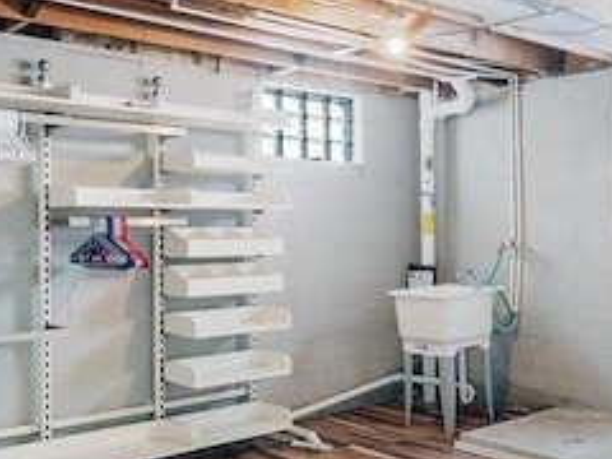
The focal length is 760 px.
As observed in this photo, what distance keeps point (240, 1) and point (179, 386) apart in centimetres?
209

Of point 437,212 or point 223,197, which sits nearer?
point 223,197

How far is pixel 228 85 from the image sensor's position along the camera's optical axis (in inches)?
177

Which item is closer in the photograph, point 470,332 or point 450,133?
point 470,332

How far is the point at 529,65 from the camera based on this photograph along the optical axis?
4.69 m

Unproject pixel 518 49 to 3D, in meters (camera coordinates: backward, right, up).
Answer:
(-4.62, 1.30, 1.09)

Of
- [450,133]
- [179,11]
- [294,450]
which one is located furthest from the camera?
[450,133]

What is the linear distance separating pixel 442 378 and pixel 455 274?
120 centimetres

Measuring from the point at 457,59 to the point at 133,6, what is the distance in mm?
2065

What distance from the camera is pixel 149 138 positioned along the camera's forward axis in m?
4.14

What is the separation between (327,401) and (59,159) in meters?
2.29

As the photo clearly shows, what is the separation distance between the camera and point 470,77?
5.00 metres

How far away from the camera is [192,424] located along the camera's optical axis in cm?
392

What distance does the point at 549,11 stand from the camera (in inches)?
128

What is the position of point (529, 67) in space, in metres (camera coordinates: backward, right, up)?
(-4.70, 1.38, 1.00)

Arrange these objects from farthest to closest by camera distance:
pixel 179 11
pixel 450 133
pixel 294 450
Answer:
1. pixel 450 133
2. pixel 294 450
3. pixel 179 11

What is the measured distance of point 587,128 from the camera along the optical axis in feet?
15.3

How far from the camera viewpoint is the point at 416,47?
13.8 ft

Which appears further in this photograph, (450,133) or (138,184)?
(450,133)

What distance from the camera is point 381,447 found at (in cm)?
418

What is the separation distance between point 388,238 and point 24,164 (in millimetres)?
2648

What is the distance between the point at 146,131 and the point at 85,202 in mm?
594

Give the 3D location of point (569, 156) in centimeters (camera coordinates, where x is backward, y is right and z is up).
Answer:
(-476, 166, 45)
